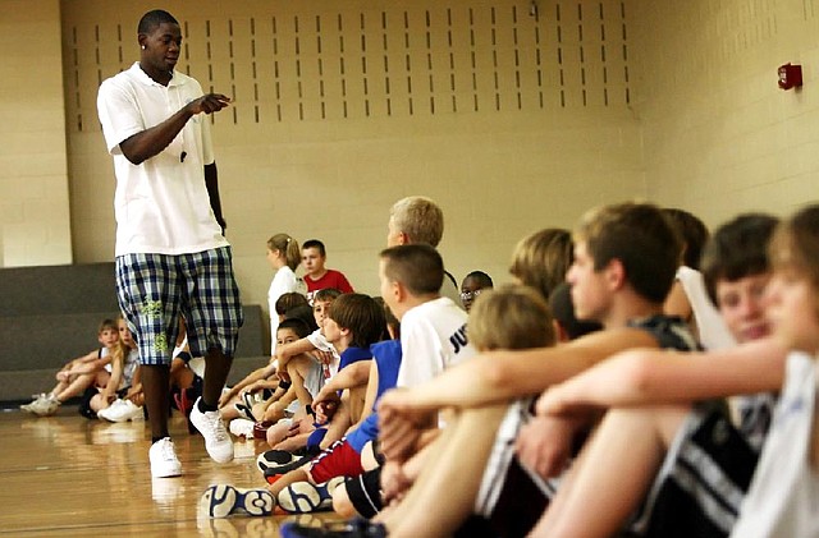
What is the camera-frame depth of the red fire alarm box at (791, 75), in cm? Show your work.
Edges: (788, 62), (788, 90)
Real span across the line of sight ≈ 16.1 cm
Apparent span = 90 - 62 = 28 px
Focal length ≈ 2160 px
Distance from the camera = focal length * real span / apparent span = 2160 * 16.1 / 28 = 1242.0 cm
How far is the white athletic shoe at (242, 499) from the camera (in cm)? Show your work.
Edges: (200, 501), (276, 501)
Real span across the line of sight ≈ 21.4 cm
Apparent span = 276 - 200 = 76 px
Distance from the camera = focal length * real span / apparent span = 2160 * 21.4 / 76 = 608.2 cm
